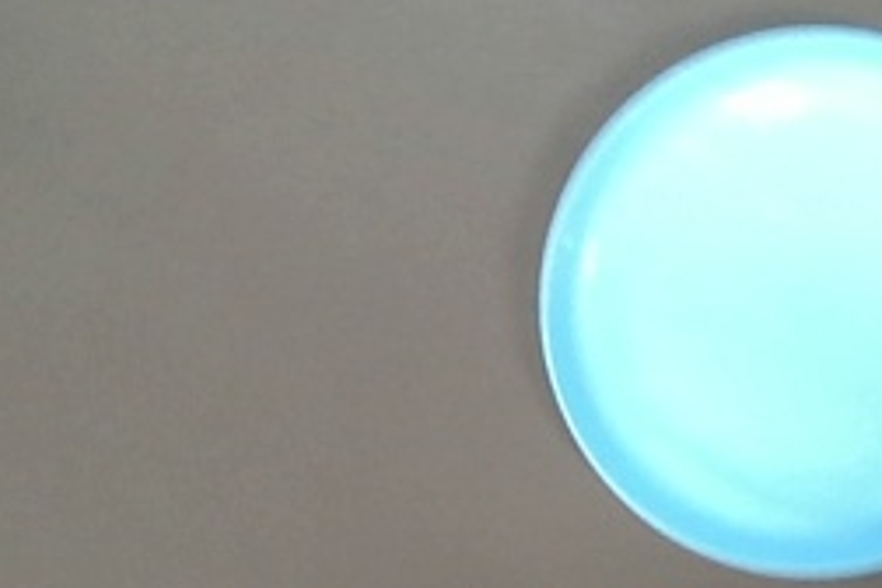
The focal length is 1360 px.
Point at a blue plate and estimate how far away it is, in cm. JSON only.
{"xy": [820, 299], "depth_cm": 47.5}
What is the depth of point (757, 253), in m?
0.475
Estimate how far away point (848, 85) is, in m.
0.454
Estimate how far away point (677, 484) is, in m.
0.497
